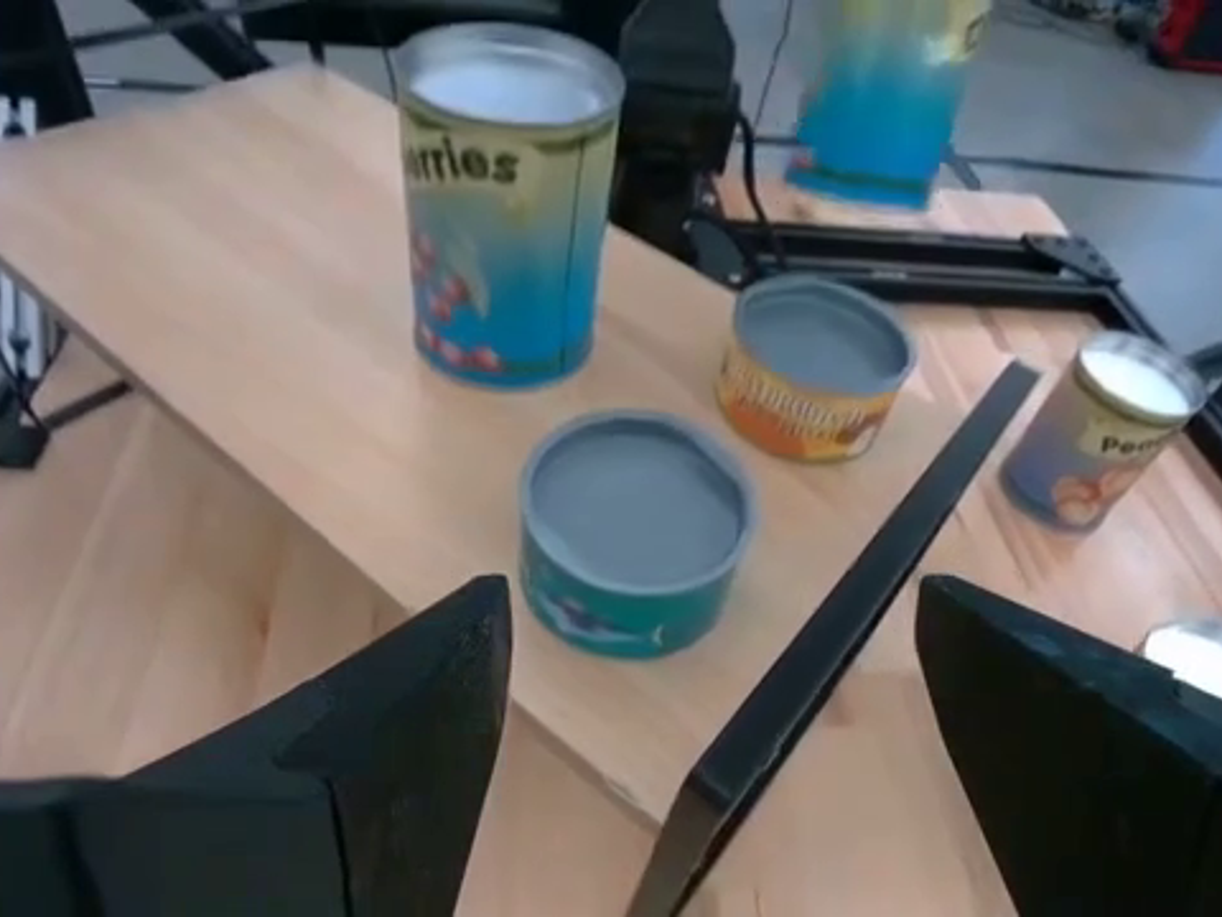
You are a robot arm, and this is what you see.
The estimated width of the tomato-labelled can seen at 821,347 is 6 centimetres.
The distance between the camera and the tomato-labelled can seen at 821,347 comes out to 29 centimetres.
